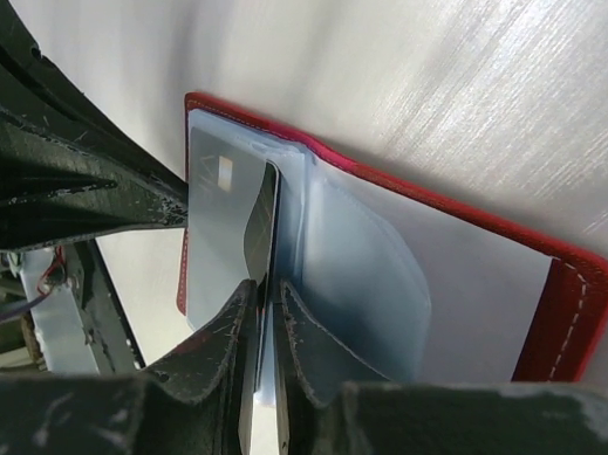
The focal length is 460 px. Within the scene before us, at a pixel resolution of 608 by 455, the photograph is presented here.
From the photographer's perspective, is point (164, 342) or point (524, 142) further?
point (164, 342)

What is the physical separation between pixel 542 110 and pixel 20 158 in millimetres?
164

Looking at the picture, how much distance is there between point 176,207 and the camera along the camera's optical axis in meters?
0.182

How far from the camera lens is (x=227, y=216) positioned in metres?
0.164

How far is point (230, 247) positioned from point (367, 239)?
2.55 inches

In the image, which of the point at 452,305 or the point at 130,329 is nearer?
the point at 452,305

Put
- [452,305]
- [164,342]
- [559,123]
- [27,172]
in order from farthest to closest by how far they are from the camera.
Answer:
[164,342], [27,172], [452,305], [559,123]

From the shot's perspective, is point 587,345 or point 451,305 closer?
point 587,345

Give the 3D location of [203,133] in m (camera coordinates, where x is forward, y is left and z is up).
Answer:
(0.167, 0.037, 0.034)

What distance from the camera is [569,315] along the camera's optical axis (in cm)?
8.5

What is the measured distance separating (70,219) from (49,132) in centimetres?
4.5

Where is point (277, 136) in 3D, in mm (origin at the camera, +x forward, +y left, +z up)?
(143, 9, 29)

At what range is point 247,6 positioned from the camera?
146mm

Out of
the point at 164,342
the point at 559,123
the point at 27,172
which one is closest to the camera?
the point at 559,123

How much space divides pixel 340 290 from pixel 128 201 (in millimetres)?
96

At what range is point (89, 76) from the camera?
0.960 feet

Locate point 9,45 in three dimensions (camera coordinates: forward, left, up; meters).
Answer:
(0.145, 0.097, 0.061)

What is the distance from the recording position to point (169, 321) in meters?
0.262

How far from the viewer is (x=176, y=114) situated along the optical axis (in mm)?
200

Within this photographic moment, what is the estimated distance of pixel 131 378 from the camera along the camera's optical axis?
34 mm

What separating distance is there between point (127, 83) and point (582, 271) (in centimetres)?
23.1

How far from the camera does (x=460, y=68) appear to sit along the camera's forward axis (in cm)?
9.4

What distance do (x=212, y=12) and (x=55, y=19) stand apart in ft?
0.811
